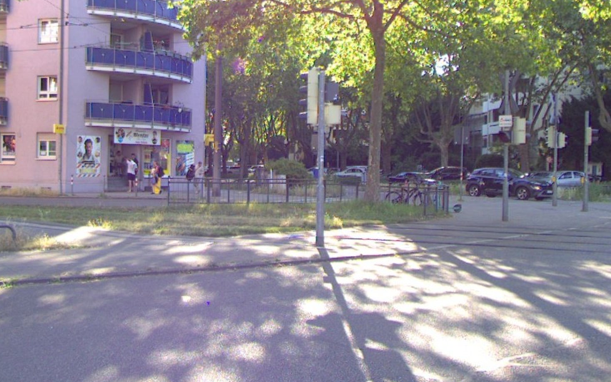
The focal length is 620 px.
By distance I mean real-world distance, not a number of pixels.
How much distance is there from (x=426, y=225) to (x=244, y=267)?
7.87 meters

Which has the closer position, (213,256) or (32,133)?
(213,256)

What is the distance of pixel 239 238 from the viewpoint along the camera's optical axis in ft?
41.4

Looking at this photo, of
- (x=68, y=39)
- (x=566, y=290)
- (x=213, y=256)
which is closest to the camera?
(x=566, y=290)

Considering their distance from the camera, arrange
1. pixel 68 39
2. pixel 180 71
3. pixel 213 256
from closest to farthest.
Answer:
pixel 213 256
pixel 68 39
pixel 180 71

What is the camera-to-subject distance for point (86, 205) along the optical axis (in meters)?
20.2

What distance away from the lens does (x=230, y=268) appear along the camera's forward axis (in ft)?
30.5

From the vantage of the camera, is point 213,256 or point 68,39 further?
point 68,39

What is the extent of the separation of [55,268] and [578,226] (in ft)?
45.1

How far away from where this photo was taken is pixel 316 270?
948 cm

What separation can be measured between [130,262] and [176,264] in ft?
2.29

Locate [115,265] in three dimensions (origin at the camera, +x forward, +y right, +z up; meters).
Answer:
(8.92, -2.83, -1.07)

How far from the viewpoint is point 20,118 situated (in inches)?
1161

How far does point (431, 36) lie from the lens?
81.1 ft

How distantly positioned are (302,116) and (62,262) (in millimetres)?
5762

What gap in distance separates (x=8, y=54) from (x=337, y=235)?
23.4 meters

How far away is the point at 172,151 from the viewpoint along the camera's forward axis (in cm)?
3455

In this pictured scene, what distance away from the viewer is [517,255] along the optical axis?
38.2 ft

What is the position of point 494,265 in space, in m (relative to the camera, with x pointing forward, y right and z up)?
(10.25, 2.93, -1.12)

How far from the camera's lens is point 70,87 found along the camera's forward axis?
29.4 metres

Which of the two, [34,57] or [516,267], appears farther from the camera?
[34,57]

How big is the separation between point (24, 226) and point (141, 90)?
852 inches

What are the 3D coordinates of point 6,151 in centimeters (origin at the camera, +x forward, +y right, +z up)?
(2987, -1532, 194)
